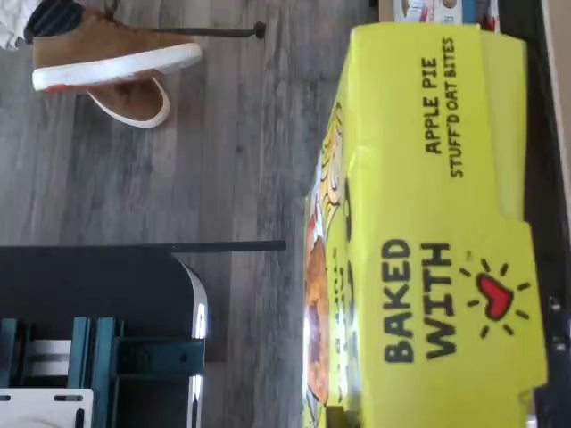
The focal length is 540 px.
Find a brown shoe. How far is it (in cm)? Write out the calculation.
Location: (103, 51)
Edge pixels: (33, 56), (183, 34)
Apparent size = √((183 − 33)² + (56 − 34)²) = 152 px
Actual size ≈ 26.1 cm
Distance from the camera = focal length × actual size / apparent size = 540 × 26.1 / 152 = 92.7 cm
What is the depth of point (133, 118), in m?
1.05
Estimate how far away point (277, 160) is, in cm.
106.2
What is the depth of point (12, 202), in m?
1.04
